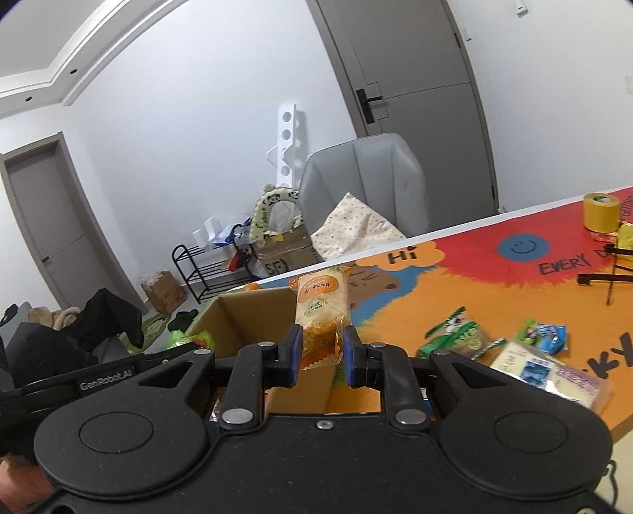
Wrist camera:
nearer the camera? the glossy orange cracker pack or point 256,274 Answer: glossy orange cracker pack
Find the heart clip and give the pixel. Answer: Heart clip not visible.
